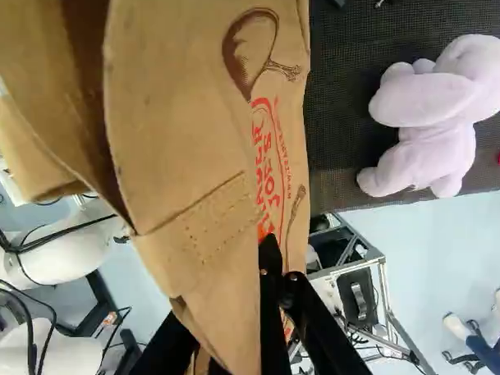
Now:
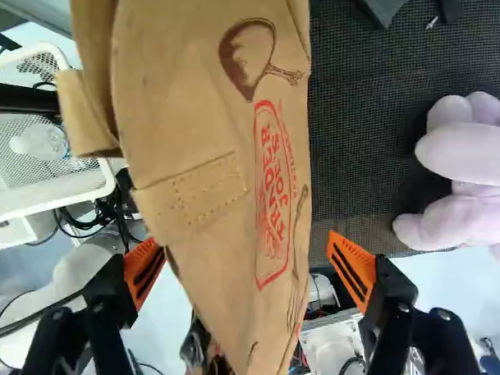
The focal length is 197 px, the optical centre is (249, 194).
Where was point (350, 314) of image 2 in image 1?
[329, 272]
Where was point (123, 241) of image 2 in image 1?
hidden
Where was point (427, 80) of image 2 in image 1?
[378, 50]
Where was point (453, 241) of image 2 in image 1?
[401, 183]
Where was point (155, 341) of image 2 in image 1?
[155, 321]
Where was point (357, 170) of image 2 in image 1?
[325, 129]
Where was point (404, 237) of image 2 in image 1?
[364, 186]
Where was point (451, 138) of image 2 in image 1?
[390, 91]
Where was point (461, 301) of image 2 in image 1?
[447, 282]
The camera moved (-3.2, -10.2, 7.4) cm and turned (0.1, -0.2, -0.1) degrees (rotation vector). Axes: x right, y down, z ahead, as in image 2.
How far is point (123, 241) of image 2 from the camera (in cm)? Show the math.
Match in image 1: hidden, so can't triangulate
Estimated depth ≈ 51.6 cm
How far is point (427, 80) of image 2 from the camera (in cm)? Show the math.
Match in image 1: (378, 50)
Lens distortion: small
Without the rotation = (378, 50) rotated by (-0.1, 0.2, 0.1) degrees = (379, 50)
Disparity in x = 379 - 427 = -48 px
Pixels from centre = 379 - 249 = 130 px
Depth = (focal length · move right - pixels from centre · move ahead) / disparity = (197 · (-3.2) - 130 · 7.4) / (-48) = (-630.4 - 962) / (-48) = -1592.4 / (-48) = 33.2 cm
